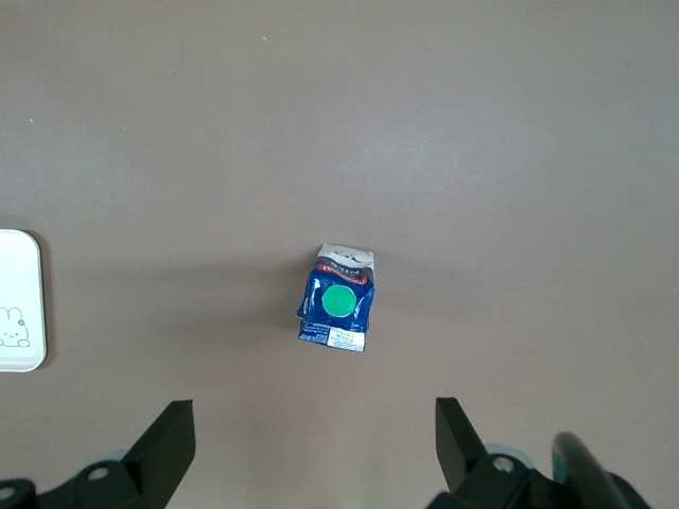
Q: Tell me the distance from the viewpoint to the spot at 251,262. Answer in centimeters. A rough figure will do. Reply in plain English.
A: Relative to the camera, the spot at 251,262 sits at a depth of 62 centimeters.
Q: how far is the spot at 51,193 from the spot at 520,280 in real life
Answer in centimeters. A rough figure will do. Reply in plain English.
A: Between the spot at 520,280 and the spot at 51,193, the distance is 71 centimeters.
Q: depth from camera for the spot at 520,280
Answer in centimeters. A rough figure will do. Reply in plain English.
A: The spot at 520,280 lies at roughly 62 centimeters from the camera.
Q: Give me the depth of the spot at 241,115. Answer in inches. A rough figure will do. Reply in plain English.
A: The depth of the spot at 241,115 is 23 inches.
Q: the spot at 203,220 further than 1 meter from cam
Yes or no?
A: No.
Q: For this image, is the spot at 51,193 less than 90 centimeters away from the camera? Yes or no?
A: Yes.
